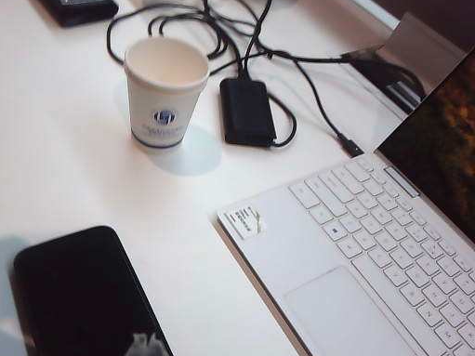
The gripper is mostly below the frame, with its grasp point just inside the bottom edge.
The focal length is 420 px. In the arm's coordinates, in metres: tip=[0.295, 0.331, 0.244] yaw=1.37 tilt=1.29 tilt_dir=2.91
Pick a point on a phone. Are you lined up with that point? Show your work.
Phone: at (95, 319)
Spot straight below the gripper: below the picture
Offset right in the picture: about -0.031 m
Offset up in the picture: about 0.090 m
Picture right, in the arm's axes = (cos(yaw), sin(yaw)) = (cos(1.37), sin(1.37)) = (0.199, 0.980)
Picture up, in the arm's axes = (-sin(yaw), cos(yaw)) = (-0.980, 0.199)
Move = offset right * picture right + offset up * picture up = -0.031 * (0.199, 0.980) + 0.090 * (-0.980, 0.199) = (-0.094, -0.012) m
Goal = tip + move = (0.295, 0.331) + (-0.094, -0.012) = (0.201, 0.319) m
Length of the move = sqrt((-0.094)^2 + (-0.012)^2) = 0.095 m
Lined up (within 0.02 m)? 0.095 >= 0.02, so no
